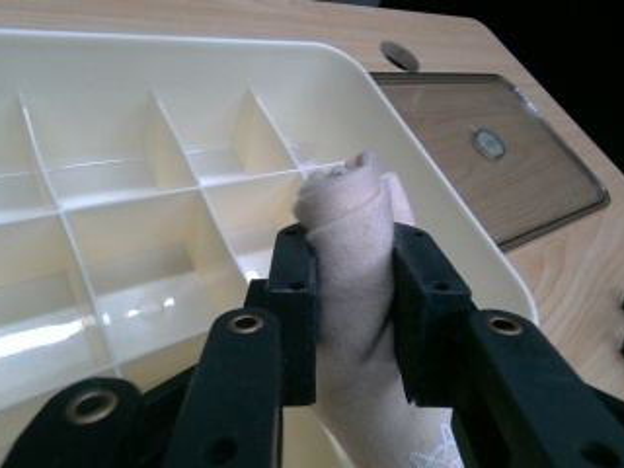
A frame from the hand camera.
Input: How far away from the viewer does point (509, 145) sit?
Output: 0.45 meters
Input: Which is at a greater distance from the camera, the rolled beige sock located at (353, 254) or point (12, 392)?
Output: Point (12, 392)
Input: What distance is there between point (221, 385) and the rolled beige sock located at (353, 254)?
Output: 0.04 meters
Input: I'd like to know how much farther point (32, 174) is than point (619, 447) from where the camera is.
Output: 0.17 meters
